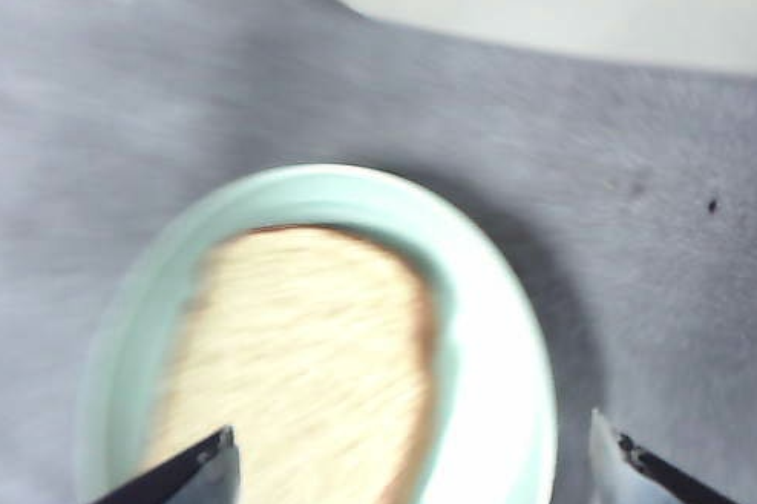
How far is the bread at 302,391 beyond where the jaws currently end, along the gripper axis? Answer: 11.6 cm
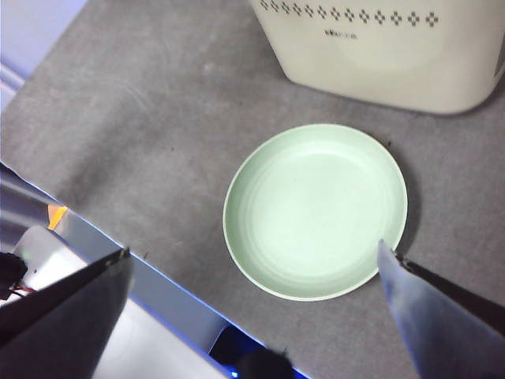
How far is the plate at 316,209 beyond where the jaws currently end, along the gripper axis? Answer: 24.4 cm
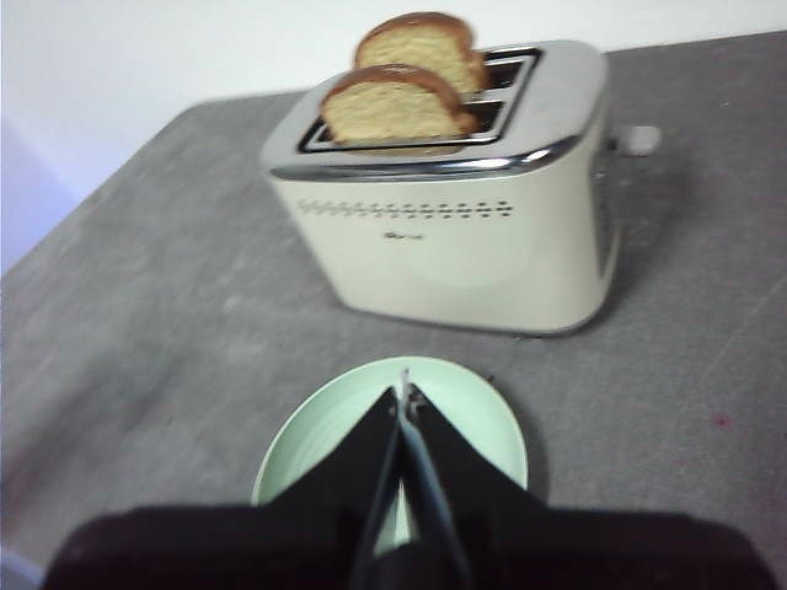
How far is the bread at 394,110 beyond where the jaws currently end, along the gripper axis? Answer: 27.2 cm
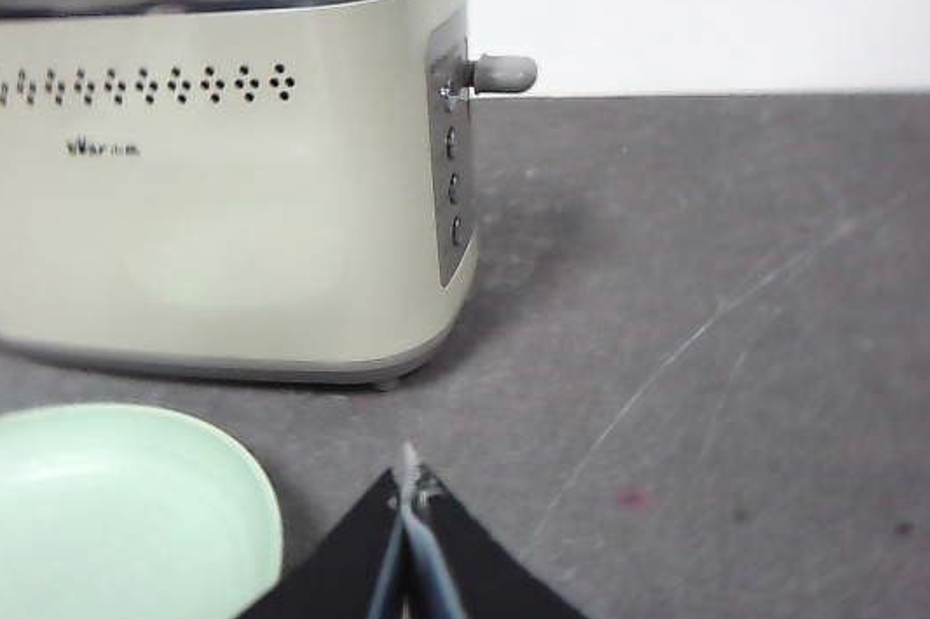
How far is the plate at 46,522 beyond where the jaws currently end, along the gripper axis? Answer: 14.5 cm
